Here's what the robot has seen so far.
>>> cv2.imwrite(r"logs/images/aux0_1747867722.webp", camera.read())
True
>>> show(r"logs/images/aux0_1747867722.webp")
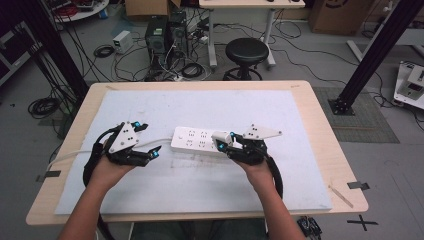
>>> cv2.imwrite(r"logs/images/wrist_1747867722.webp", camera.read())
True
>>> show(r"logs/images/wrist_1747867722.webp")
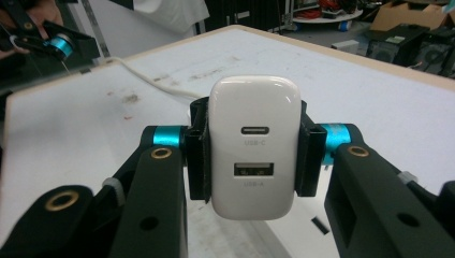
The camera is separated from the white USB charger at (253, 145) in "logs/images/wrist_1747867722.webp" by 91 mm.
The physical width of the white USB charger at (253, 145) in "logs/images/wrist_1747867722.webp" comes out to 33 mm.
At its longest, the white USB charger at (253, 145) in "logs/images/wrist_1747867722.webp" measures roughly 59 mm.
